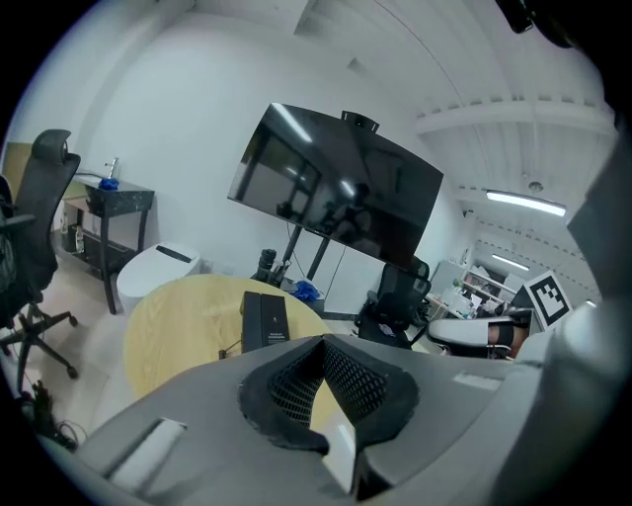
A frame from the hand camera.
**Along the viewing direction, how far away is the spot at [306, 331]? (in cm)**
about 43.8cm

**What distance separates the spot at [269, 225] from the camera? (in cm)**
about 112.1cm

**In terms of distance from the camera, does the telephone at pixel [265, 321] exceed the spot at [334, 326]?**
no

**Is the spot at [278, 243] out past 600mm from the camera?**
yes

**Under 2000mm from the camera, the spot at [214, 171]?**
yes

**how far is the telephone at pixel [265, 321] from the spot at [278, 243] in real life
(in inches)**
about 36.6in

